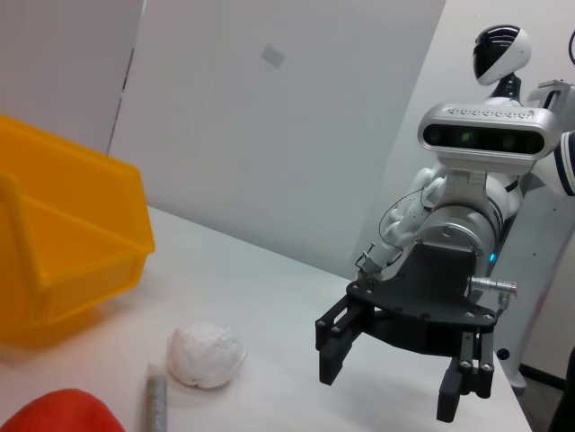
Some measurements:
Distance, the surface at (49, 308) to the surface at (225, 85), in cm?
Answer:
About 51.2 cm.
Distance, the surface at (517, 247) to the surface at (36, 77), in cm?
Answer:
About 177.6 cm.
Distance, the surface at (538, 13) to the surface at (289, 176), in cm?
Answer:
About 206.0 cm.
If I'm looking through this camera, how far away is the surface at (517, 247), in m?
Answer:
About 1.973 m.
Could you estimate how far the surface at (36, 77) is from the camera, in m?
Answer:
About 0.616 m.
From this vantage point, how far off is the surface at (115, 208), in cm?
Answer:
About 46.8 cm.
